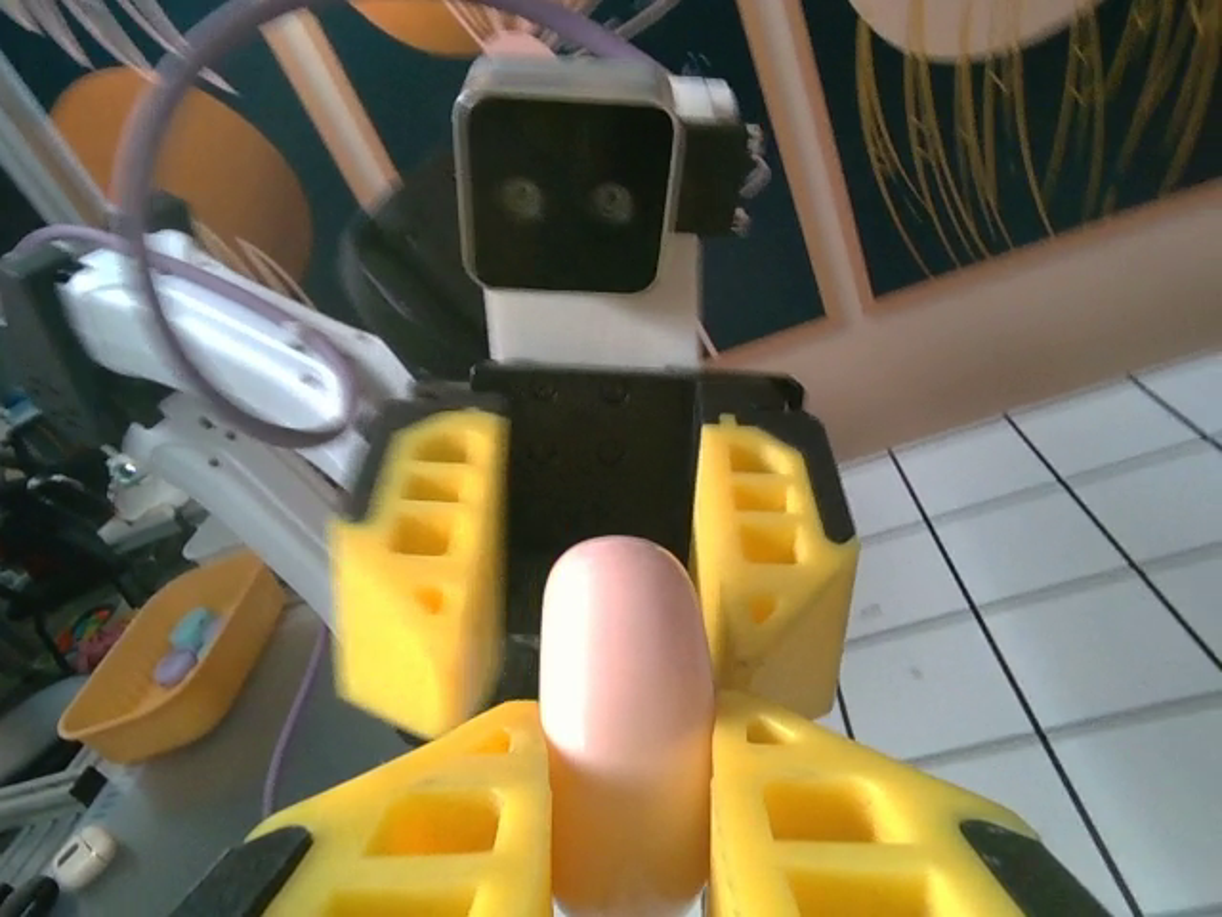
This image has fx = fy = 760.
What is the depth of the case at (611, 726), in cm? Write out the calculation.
True size ~ 1.8 cm
Endpoints: (543, 726), (713, 726)
Size in pixels = 713 - 543 = 170 px
Distance = focal length * true size / size in pixels = 760 * 1.8 / 170 = 8.0 cm
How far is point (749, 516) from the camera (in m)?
0.13
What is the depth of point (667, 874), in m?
0.08
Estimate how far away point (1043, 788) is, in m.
0.39
